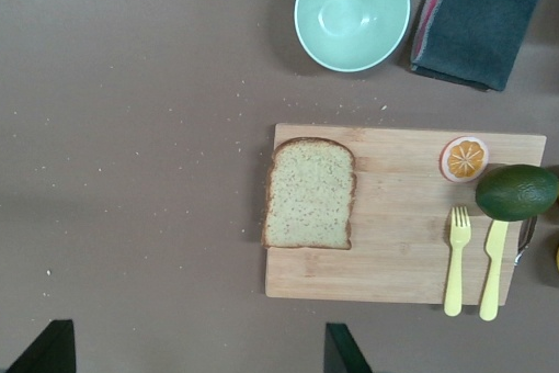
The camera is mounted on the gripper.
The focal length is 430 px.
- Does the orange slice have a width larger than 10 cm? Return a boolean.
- False
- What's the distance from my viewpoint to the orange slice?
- 51.5 cm
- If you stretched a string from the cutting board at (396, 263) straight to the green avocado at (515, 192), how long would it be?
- 16.6 cm
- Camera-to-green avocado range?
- 47.2 cm
